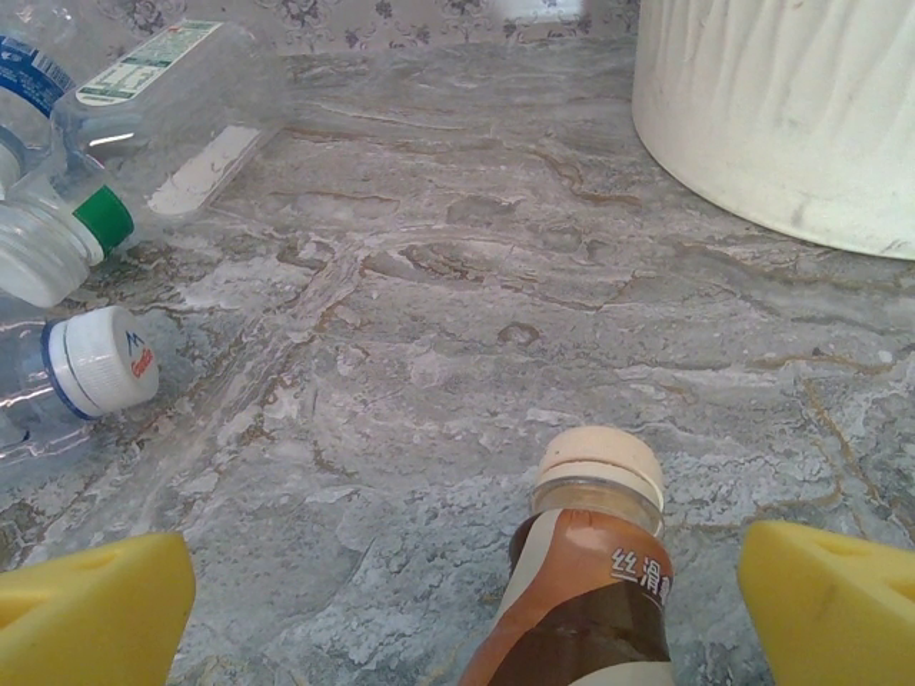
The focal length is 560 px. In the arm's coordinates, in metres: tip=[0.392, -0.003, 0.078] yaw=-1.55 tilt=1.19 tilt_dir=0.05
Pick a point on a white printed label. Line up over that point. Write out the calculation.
White printed label: pixel (125, 79)
Spot straight below the gripper: (483, 653)
Gap right in the picture ≈ -0.143 m
Gap up in the picture ≈ 0.208 m
Picture right, in the arm's axes = (cos(yaw), sin(yaw)) = (cos(-1.55), sin(-1.55)) = (0.021, -1.000)
Picture up, in the arm's axes = (-sin(yaw), cos(yaw)) = (1.000, 0.021)
Move = gap right × picture right + gap up × picture up = -0.143 × (0.021, -1.000) + 0.208 × (1.000, 0.021) = (0.205, 0.147) m
New position = tip + move = (0.392, -0.003) + (0.205, 0.147) = (0.597, 0.144) m
Length of the move = √(0.205² + 0.147²) = 0.252 m
Lined up to begin with (within 0.02 m)? 0.252 ≥ 0.02, so no
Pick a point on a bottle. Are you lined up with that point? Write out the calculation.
Bottle: pixel (157, 132)
Spot straight below the gripper: (483, 653)
Gap right in the picture ≈ -0.132 m
Gap up in the picture ≈ 0.196 m
Picture right, in the arm's axes = (cos(yaw), sin(yaw)) = (cos(-1.55), sin(-1.55)) = (0.021, -1.000)
Picture up, in the arm's axes = (-sin(yaw), cos(yaw)) = (1.000, 0.021)
Move = gap right × picture right + gap up × picture up = -0.132 × (0.021, -1.000) + 0.196 × (1.000, 0.021) = (0.193, 0.136) m
New position = tip + move = (0.392, -0.003) + (0.193, 0.136) = (0.585, 0.133) m
Length of the move = √(0.193² + 0.136²) = 0.236 m
Lined up (within 0.02 m)? 0.236 ≥ 0.02, so no
